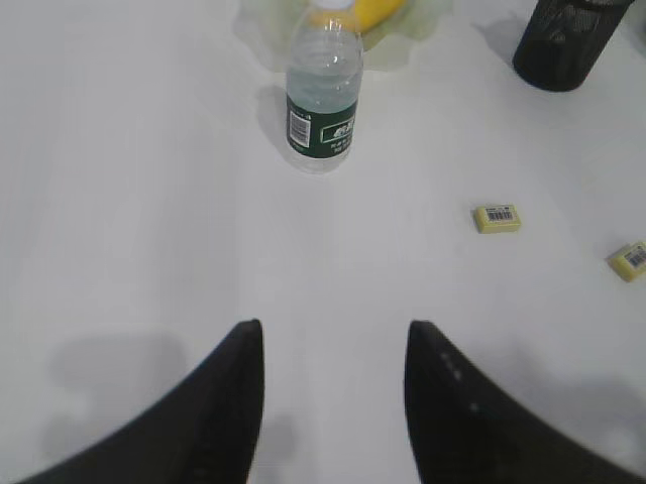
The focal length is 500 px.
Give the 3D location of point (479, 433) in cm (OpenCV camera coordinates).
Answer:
(2.3, 3.1, 7.3)

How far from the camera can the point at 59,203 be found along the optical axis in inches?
16.17

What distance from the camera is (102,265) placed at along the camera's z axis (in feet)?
1.25

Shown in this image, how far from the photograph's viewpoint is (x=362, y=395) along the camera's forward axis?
0.34m

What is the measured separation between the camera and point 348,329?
0.36 meters

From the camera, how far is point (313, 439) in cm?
32.0

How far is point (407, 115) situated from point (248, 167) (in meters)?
0.17

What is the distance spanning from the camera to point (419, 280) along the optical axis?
0.39m

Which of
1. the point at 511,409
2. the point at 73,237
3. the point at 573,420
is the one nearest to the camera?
the point at 511,409

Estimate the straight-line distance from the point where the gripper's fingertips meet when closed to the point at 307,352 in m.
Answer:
0.24

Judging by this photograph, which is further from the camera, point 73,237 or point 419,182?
point 419,182

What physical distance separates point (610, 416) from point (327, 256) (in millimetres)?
225

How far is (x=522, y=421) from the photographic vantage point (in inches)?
3.02

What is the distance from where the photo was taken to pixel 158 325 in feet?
1.17

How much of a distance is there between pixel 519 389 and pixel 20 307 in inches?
14.02

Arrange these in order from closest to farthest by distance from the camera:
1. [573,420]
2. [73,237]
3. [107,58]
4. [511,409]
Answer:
[511,409]
[573,420]
[73,237]
[107,58]

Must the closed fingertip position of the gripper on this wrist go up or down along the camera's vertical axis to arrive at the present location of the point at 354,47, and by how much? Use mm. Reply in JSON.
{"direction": "up", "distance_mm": 162}

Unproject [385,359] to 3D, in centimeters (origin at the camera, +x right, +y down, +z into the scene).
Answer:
(4.4, 9.6, 35.1)

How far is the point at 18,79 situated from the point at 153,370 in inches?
13.38

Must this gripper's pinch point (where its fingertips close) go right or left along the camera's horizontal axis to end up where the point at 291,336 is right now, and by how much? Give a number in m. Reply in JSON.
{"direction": "left", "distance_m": 0.026}

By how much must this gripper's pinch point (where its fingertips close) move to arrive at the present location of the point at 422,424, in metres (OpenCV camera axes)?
(0.018, 0.006, -0.018)

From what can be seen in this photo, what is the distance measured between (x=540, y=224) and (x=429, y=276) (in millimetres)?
115

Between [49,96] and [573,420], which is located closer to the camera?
[573,420]

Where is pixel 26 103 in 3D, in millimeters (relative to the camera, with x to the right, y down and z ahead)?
(-280, -113, 473)

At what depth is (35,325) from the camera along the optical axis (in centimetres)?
35.1

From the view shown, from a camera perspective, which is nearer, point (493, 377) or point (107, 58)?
point (493, 377)

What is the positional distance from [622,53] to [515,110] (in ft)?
0.58
